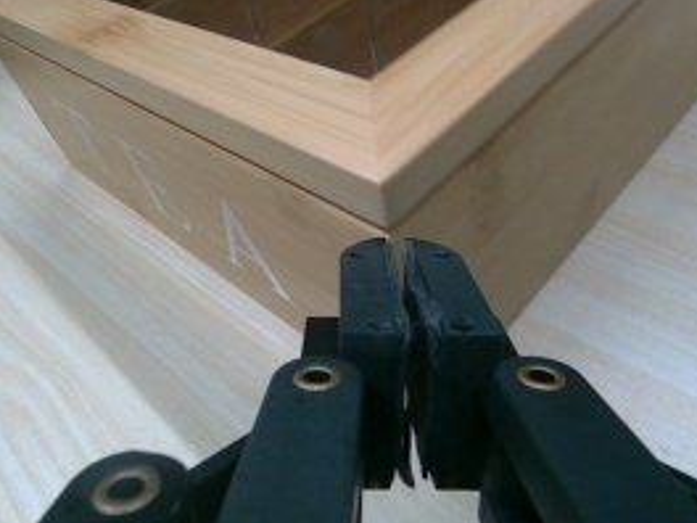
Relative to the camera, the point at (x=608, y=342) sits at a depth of 167 mm.
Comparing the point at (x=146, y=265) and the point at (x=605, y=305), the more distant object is the point at (x=146, y=265).
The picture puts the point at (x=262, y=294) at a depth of 192 mm.
